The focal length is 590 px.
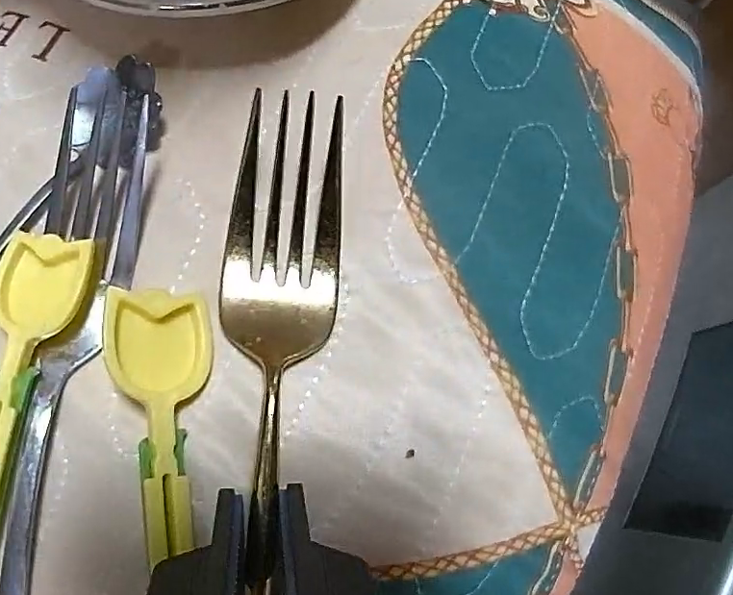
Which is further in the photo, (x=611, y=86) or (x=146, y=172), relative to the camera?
(x=611, y=86)

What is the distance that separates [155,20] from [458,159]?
0.092m

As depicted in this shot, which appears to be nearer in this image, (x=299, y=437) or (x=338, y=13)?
(x=299, y=437)

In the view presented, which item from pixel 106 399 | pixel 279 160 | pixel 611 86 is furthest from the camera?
pixel 611 86

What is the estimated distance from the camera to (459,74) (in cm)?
16.0

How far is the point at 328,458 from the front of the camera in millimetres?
126

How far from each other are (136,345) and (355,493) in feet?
0.192

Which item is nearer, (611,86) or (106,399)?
(106,399)

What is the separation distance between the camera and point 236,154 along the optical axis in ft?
0.464

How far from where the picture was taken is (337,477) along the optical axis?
0.412 feet

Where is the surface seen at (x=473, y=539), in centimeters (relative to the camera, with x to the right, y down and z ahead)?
(2.6, 5.5, 12.8)

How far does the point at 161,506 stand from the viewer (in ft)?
0.372

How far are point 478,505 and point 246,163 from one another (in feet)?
0.321

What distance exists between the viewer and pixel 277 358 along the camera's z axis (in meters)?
0.128

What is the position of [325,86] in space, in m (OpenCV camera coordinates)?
(-0.009, -0.056, 0.152)

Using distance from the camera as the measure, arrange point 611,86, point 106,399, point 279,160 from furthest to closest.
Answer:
point 611,86 → point 279,160 → point 106,399

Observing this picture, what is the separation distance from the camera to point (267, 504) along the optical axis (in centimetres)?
11.8

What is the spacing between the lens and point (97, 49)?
14.2 centimetres

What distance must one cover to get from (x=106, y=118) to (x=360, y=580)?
11.7 centimetres

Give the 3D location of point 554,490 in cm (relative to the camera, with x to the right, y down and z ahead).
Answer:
(4.8, 4.6, 13.6)

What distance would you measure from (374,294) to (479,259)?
0.029 meters

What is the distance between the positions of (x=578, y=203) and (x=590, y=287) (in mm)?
24

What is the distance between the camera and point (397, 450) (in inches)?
5.12
